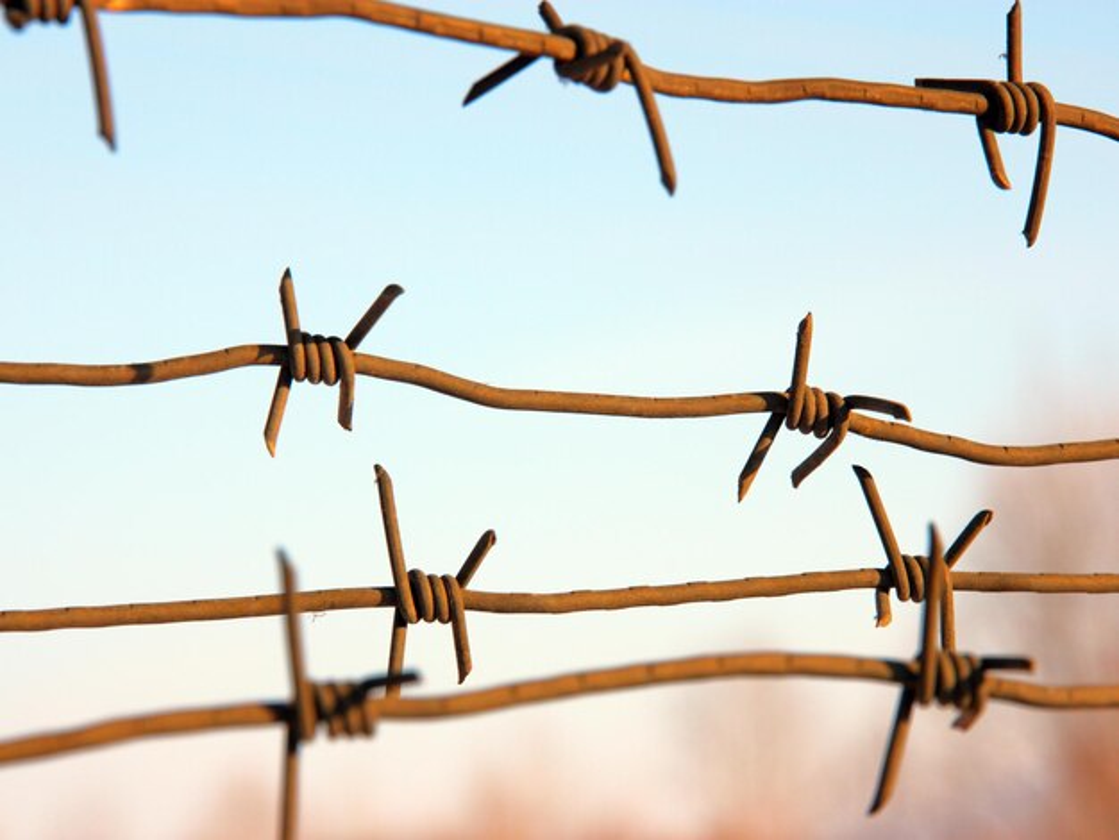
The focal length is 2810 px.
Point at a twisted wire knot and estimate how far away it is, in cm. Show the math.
Position in the image: (939, 671)
Edges: (882, 806), (957, 542)
Size in pixels = sqrt((957 - 882)**2 + (806 - 542)**2) = 274 px
True size ~ 4.0 cm
Depth = focal length * true size / size in pixels = 2810 * 4.0 / 274 = 41.0 cm
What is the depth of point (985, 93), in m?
0.515
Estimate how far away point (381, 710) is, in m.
0.375
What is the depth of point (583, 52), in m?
0.442
